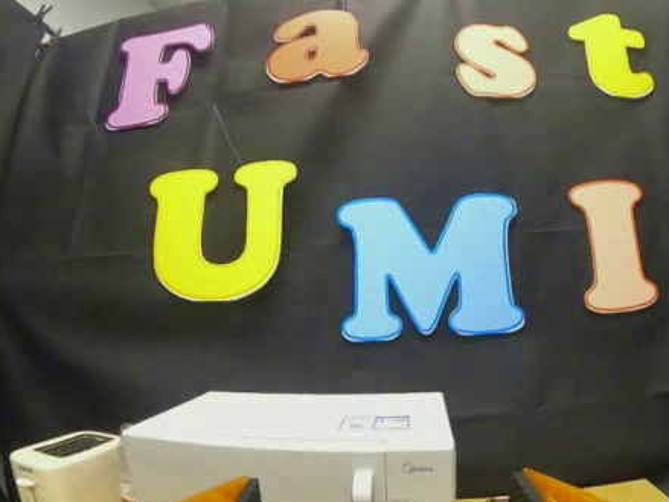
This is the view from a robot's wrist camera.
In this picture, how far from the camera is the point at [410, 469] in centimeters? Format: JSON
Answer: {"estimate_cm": 48.4}
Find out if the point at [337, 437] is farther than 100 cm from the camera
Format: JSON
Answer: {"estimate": false}
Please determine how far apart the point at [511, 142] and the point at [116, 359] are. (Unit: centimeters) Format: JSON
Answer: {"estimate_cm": 99.8}
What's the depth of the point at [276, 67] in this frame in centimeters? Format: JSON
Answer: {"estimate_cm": 107.7}
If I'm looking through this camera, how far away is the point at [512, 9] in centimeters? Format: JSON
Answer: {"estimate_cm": 103.6}
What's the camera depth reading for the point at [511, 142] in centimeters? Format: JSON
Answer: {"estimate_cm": 95.9}
